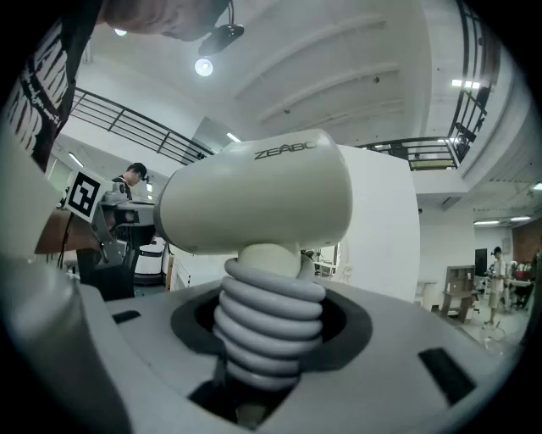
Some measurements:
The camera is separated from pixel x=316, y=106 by 353 cm.
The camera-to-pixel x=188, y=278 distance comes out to 117 cm.
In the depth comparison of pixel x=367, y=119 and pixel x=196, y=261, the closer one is pixel x=196, y=261.
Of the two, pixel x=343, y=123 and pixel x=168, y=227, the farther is pixel x=343, y=123.
